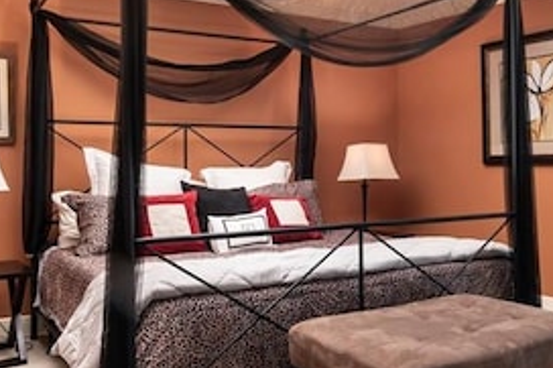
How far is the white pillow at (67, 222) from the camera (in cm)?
380.5
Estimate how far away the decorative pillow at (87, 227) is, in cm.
360.7
